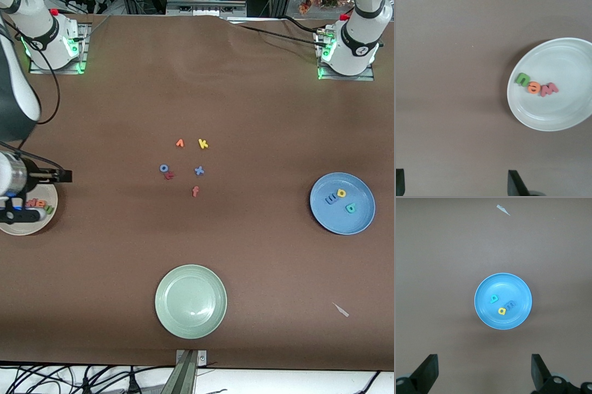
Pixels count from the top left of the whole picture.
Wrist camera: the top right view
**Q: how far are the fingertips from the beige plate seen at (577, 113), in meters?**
0.338

